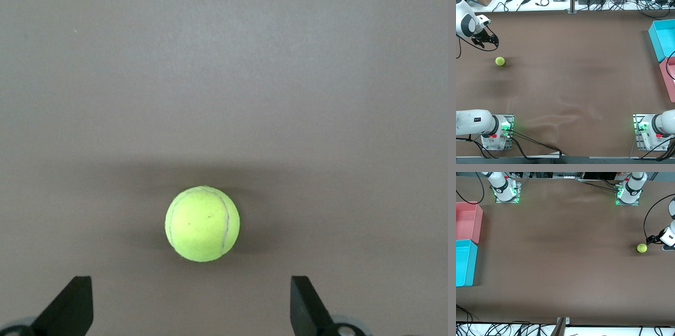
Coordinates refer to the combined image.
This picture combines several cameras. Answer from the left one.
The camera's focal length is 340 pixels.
In the gripper's forward direction, the gap from the tips to the tennis ball located at (202, 223) measures 11.1cm.
